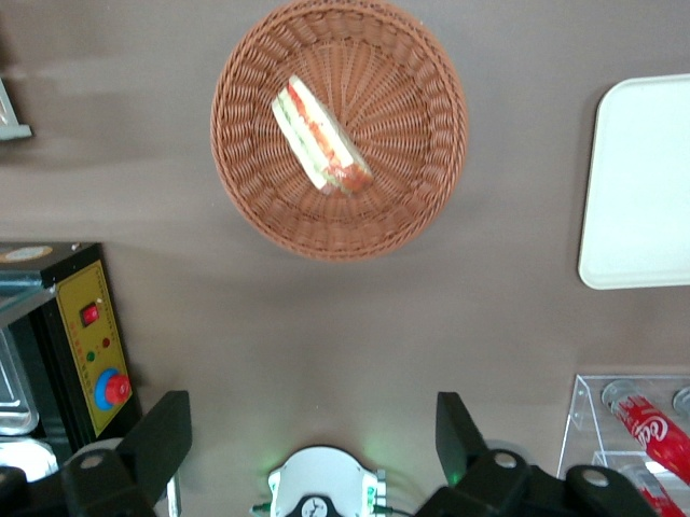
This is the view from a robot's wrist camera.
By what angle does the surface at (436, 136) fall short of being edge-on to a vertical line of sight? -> 31°
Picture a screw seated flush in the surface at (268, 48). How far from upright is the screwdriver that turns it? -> 61°
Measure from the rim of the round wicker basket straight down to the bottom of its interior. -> 4.5 centimetres
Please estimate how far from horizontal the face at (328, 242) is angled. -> 55°
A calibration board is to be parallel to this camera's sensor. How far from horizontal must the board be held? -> 20°
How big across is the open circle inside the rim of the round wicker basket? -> 27.4 centimetres
